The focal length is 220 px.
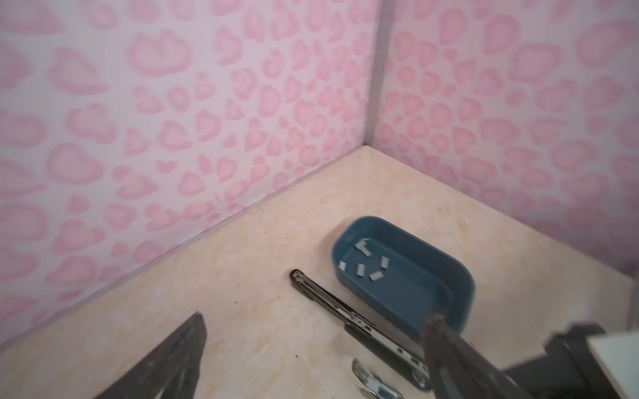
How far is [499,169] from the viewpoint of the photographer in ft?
2.031

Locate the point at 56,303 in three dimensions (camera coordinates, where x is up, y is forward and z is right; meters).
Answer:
(-0.200, 0.456, -0.520)

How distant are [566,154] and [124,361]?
98.1cm

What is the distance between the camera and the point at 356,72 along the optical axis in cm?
70.8

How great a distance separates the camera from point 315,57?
0.591 meters

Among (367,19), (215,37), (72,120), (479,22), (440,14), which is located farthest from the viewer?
(367,19)

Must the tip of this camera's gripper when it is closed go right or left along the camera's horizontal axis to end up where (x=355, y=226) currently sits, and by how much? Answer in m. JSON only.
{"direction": "right", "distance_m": 0.102}

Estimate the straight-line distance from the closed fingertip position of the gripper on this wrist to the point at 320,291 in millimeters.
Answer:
358

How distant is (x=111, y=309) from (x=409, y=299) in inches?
23.58

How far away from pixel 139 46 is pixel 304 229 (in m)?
0.458

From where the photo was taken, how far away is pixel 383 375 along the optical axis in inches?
14.21

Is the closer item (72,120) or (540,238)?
(72,120)

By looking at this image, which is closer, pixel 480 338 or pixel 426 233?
pixel 480 338

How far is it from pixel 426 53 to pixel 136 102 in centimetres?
71.6

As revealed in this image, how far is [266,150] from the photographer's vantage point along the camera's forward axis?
24.53 inches

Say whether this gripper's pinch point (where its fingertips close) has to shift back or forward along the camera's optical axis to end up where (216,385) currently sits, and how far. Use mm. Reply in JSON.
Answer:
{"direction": "forward", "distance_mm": 265}

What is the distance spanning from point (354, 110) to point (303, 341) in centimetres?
67.2

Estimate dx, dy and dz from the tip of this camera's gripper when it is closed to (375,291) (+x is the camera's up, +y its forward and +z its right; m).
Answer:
(-0.125, 0.359, 0.131)

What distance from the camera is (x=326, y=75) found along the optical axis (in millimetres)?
638

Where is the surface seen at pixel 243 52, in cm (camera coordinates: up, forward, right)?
(29.2, 47.4, -14.3)

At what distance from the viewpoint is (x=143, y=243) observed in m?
0.519

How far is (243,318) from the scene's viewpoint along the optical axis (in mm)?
431

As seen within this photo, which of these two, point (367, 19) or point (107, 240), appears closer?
point (107, 240)

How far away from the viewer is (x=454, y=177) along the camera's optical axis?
72.2cm

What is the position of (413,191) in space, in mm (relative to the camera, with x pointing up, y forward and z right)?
(22, 668, 308)

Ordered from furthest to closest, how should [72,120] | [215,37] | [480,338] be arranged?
[215,37]
[480,338]
[72,120]

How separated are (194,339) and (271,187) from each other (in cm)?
62.0
